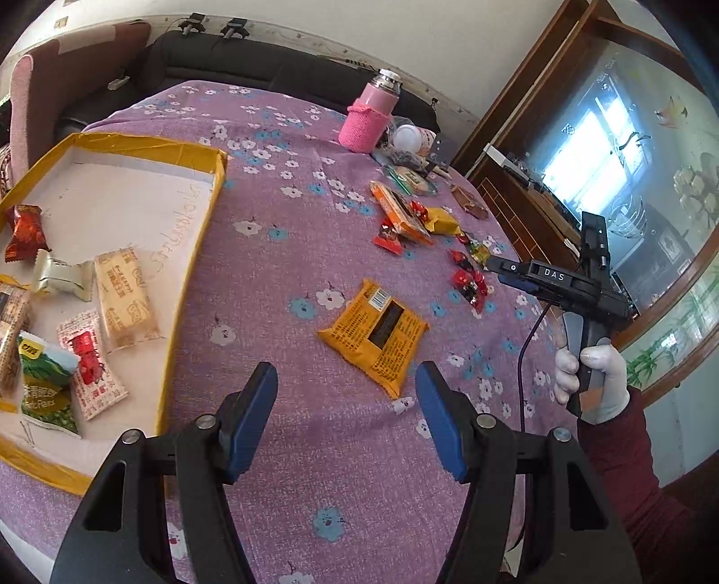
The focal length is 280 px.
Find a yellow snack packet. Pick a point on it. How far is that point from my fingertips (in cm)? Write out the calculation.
Where the fingertips would meet: at (345, 366), depth ~ 13.1 cm
Yellow snack packet: at (378, 333), depth ~ 22.4 cm
Ahead = object depth - fingertip depth = 22.4 - 13.1 = 9.3 cm
Right of the fingertips ~ 2.6 cm
Down from the fingertips ~ -0.3 cm
Straight-line distance = sqrt(ahead**2 + right**2 + down**2) = sqrt(9.3**2 + 2.6**2 + (-0.3)**2) = 9.7 cm
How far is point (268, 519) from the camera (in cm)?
11.6
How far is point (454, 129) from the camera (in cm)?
162.7
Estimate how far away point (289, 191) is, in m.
0.327
